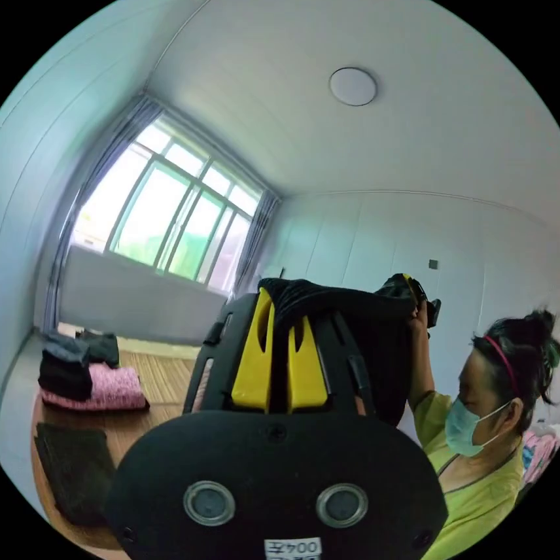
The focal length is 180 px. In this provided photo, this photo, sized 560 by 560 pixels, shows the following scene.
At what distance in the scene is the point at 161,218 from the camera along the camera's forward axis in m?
2.18

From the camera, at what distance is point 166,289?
230.0 cm

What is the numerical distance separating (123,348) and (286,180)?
3.51 metres

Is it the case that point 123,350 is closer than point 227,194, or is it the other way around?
point 123,350

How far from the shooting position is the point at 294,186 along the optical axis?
3.30 meters

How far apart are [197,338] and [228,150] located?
319.1cm

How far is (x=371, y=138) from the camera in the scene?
1.74 meters

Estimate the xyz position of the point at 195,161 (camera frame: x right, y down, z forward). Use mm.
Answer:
(-1300, -1881, 2388)

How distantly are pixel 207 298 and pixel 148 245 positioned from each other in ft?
4.12

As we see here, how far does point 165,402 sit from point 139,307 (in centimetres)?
165.5

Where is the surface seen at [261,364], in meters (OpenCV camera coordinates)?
(-0.008, 0.035, 0.071)

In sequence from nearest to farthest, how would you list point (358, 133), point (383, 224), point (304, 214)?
point (358, 133) → point (383, 224) → point (304, 214)

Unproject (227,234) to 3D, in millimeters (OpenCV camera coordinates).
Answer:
(-910, -806, 3128)

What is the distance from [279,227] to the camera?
3.48 metres

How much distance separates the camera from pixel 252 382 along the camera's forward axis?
0.210ft

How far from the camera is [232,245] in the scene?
324.2cm

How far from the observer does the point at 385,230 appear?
7.620 ft

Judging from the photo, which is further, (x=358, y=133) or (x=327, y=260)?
(x=327, y=260)

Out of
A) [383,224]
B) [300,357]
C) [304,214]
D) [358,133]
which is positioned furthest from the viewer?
[304,214]

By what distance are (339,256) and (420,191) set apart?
66.38 inches

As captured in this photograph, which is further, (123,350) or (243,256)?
(243,256)

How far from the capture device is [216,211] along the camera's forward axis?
9.450 feet

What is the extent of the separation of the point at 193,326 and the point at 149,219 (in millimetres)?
1736
